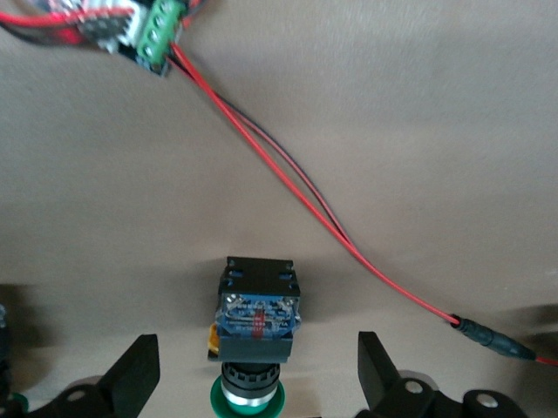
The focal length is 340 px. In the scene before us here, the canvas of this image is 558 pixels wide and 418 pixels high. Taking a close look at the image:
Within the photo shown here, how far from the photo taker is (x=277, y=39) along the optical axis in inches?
4.95

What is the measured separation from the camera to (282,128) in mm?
139

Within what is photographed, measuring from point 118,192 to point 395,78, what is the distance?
0.125m

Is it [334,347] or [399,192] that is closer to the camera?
[399,192]

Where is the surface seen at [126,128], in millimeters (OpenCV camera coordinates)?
(-62, -34, 134)

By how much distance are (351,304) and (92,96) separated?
153 mm

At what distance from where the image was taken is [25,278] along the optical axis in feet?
0.519

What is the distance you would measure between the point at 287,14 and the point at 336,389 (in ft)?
0.663

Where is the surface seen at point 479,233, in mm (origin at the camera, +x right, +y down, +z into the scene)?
(99, 11, 168)

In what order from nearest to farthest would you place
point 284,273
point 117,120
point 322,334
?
1. point 117,120
2. point 284,273
3. point 322,334

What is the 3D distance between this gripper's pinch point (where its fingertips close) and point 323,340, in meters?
0.042

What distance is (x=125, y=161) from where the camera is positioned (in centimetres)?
14.0

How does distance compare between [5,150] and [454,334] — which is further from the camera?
[454,334]

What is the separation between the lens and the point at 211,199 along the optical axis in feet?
0.491

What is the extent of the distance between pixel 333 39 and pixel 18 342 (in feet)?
0.688

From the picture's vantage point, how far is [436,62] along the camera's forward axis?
0.133 meters

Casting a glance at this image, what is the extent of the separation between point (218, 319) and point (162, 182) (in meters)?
0.063

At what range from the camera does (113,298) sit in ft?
0.547

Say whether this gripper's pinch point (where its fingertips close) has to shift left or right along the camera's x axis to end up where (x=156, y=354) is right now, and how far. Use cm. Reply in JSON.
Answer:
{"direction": "left", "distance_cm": 4.5}

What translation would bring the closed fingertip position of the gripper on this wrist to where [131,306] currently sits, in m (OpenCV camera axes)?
(-0.066, -0.015, 0.005)

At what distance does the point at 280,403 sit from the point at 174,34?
0.564 feet

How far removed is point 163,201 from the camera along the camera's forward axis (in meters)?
0.148

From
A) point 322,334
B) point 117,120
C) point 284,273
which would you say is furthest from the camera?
point 322,334

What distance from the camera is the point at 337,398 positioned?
21.0cm

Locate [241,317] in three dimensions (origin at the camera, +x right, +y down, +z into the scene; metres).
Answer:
(-0.017, 0.043, 0.140)

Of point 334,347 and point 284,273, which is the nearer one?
point 284,273

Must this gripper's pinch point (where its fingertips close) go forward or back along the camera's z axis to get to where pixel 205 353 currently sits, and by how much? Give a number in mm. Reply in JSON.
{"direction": "forward", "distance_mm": 22}
